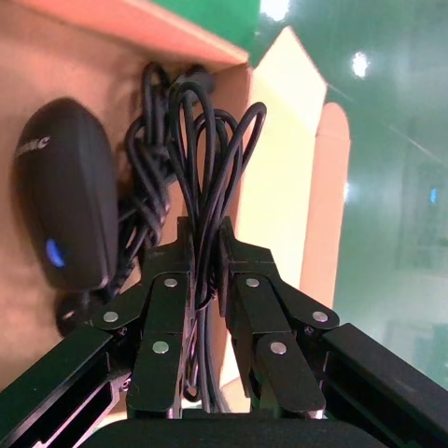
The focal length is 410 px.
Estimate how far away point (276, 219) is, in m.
0.35
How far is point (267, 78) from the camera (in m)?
0.30
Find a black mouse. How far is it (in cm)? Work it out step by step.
Pixel: (63, 163)
Edges: (61, 98), (71, 290)
Apparent size = sqrt((71 - 61)^2 + (290 - 98)^2) = 192 px
Real size ≈ 10.3 cm
Distance from the camera = focal length * real size / apparent size = 410 * 10.3 / 192 = 22.0 cm
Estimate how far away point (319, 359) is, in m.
0.10
